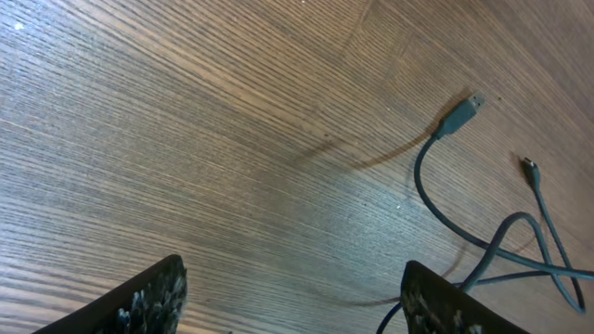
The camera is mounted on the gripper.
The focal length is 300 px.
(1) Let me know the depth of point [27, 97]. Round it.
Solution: 0.14 meters
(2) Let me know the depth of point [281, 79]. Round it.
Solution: 0.18 meters
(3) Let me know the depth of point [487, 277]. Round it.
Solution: 0.29 meters
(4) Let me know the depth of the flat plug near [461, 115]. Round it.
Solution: 0.23 meters
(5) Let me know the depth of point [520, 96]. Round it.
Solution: 0.25 meters
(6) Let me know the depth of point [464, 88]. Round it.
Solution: 0.23 meters
